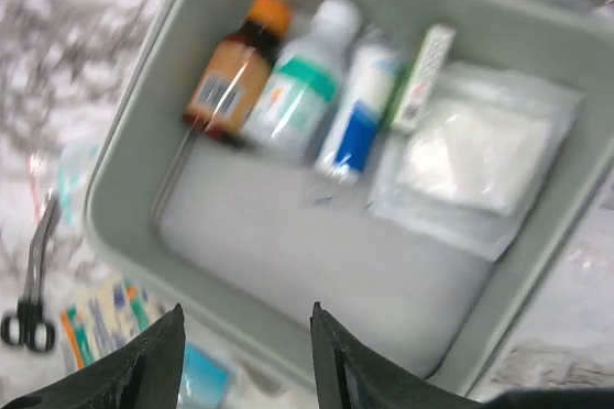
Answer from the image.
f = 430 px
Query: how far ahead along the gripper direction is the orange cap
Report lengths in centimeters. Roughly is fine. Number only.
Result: 22
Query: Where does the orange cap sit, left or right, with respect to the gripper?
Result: right
